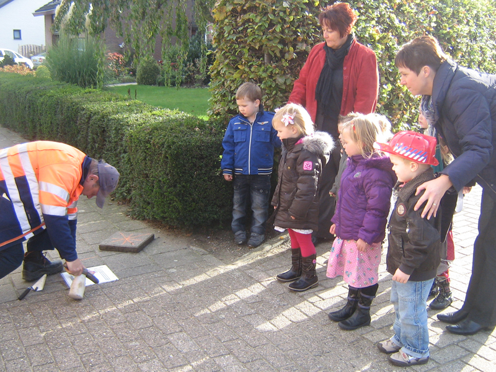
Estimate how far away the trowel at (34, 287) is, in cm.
372.1
